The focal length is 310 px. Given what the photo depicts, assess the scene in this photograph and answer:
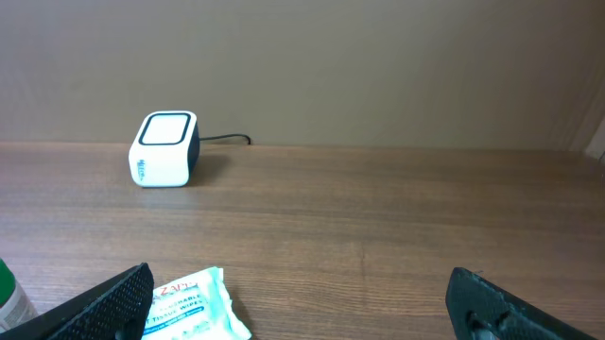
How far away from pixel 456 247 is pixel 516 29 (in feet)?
1.334

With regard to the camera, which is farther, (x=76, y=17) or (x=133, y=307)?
(x=76, y=17)

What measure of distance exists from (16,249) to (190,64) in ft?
1.244

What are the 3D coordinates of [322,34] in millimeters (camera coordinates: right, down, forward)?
(40, -234, 532)

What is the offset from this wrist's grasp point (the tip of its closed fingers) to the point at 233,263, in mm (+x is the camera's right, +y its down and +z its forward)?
(-73, 71, 246)

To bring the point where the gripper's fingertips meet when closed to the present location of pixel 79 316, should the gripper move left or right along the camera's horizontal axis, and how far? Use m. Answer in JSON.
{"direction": "left", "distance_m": 0.046}

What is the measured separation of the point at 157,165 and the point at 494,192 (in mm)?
523

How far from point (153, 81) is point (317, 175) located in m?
0.362

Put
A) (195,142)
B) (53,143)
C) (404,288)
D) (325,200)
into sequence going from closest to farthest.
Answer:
(404,288) < (325,200) < (195,142) < (53,143)

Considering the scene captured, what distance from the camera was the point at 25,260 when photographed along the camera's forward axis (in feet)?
1.124

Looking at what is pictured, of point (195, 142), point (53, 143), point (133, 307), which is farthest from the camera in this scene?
point (53, 143)

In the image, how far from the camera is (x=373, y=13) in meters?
0.513

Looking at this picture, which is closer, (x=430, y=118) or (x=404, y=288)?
(x=404, y=288)

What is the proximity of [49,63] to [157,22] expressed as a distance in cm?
23.6

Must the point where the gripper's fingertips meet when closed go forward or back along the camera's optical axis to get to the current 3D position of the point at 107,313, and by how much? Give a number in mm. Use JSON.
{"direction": "back", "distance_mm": 22}

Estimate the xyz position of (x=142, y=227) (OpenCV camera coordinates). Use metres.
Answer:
(-0.205, 0.076, 0.397)

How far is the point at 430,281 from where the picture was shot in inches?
12.49

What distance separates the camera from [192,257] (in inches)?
13.70

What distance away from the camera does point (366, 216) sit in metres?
0.419

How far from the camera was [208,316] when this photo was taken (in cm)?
24.8

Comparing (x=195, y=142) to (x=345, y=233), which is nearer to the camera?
(x=345, y=233)

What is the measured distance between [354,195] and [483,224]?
175mm

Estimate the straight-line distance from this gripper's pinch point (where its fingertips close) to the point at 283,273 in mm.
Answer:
246

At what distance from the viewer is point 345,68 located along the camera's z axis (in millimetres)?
558

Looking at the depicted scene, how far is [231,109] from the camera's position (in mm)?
605

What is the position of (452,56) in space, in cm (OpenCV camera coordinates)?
(27.0, -20.0, 54.0)

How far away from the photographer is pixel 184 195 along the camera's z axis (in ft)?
1.534
